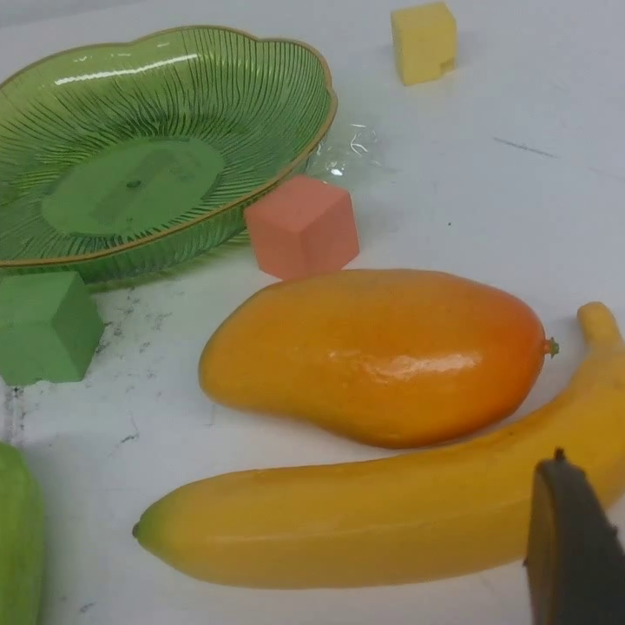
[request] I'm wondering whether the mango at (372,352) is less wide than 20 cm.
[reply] yes
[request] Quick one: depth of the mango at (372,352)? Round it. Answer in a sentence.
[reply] It's about 26 cm away.
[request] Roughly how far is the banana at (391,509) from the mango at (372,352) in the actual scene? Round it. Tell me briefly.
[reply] About 5 cm, straight-line.
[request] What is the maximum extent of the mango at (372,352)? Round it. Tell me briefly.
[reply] About 11 cm, I think.
